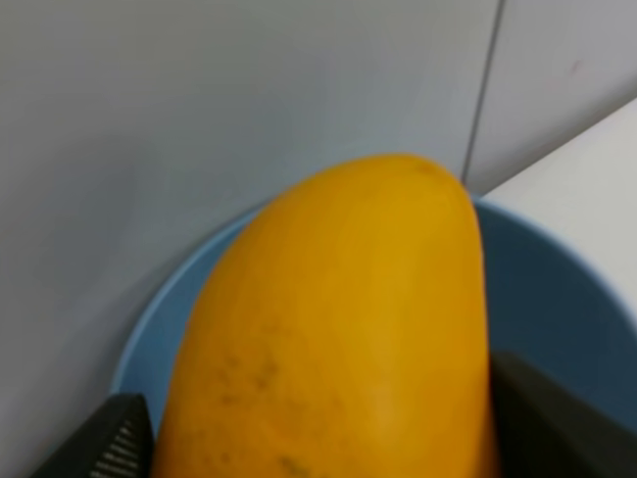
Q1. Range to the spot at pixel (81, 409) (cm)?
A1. The spot at pixel (81, 409) sits about 31.2 cm away.

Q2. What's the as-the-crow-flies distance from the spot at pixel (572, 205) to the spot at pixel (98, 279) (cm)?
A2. ~28.1 cm

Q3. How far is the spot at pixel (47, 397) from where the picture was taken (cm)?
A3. The camera is 29.4 cm from the spot at pixel (47, 397).

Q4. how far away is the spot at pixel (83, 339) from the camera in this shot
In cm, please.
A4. I'd say 28.3 cm.

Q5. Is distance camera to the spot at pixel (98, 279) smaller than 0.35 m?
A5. Yes.

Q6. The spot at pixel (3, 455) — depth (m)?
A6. Around 0.296 m.

